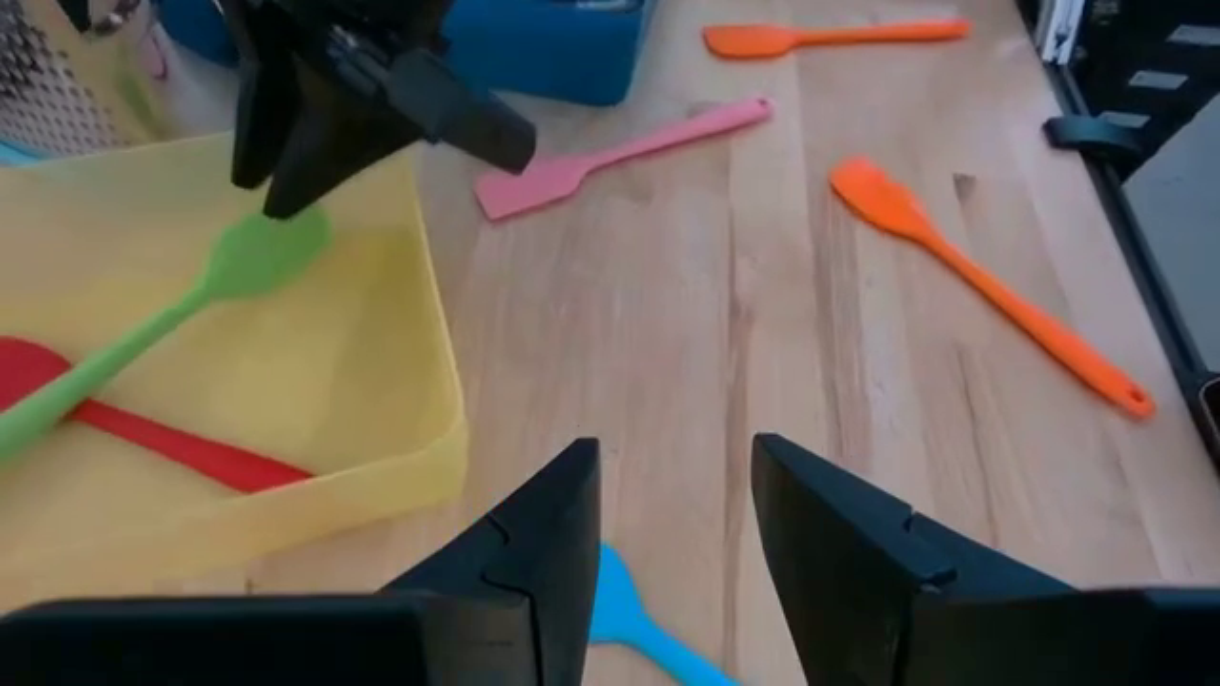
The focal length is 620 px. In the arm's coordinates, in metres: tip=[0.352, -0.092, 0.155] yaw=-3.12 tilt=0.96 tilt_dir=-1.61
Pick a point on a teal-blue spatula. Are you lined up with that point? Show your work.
Teal-blue spatula: at (624, 625)
Where the gripper would land, going straight down: (606, 628)
Error right in the image ~ 0.007 m
Error up in the image ~ 0.001 m
Image right, in the arm's axes = (cos(yaw), sin(yaw)) = (cos(-3.12), sin(-3.12)) = (-1.000, -0.022)
Image up, in the arm's axes = (-sin(yaw), cos(yaw)) = (0.022, -1.000)
Move = error right * image right + error up * image up = 0.007 * (-1.000, -0.022) + 0.001 * (0.022, -1.000) = (-0.007, -0.001) m
Goal = tip + move = (0.352, -0.092) + (-0.007, -0.001) = (0.345, -0.093) m
Distance to move = sqrt((-0.007)**2 + (-0.001)**2) = 0.007 m
Lined up (within 0.02 m)? 0.007 < 0.02, so yes
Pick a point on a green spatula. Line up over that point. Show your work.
Green spatula: at (264, 250)
Where the gripper would land, going straight down: (606, 628)
Error right in the image ~ -0.176 m
Error up in the image ~ 0.170 m
Image right, in the arm's axes = (cos(yaw), sin(yaw)) = (cos(-3.12), sin(-3.12)) = (-1.000, -0.022)
Image up, in the arm's axes = (-sin(yaw), cos(yaw)) = (0.022, -1.000)
Move = error right * image right + error up * image up = -0.176 * (-1.000, -0.022) + 0.170 * (0.022, -1.000) = (0.180, -0.166) m
Goal = tip + move = (0.352, -0.092) + (0.180, -0.166) = (0.532, -0.258) m
Distance to move = sqrt(0.180**2 + (-0.166)**2) = 0.245 m
Already lined up (within 0.02 m)? 0.245 >= 0.02, so no
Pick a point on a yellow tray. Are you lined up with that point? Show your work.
Yellow tray: at (307, 374)
Where the gripper would land, going straight down: (606, 628)
Error right in the image ~ -0.144 m
Error up in the image ~ 0.109 m
Image right, in the arm's axes = (cos(yaw), sin(yaw)) = (cos(-3.12), sin(-3.12)) = (-1.000, -0.022)
Image up, in the arm's axes = (-sin(yaw), cos(yaw)) = (0.022, -1.000)
Move = error right * image right + error up * image up = -0.144 * (-1.000, -0.022) + 0.109 * (0.022, -1.000) = (0.146, -0.106) m
Goal = tip + move = (0.352, -0.092) + (0.146, -0.106) = (0.498, -0.198) m
Distance to move = sqrt(0.146**2 + (-0.106)**2) = 0.180 m
Lined up (within 0.02 m)? 0.180 >= 0.02, so no
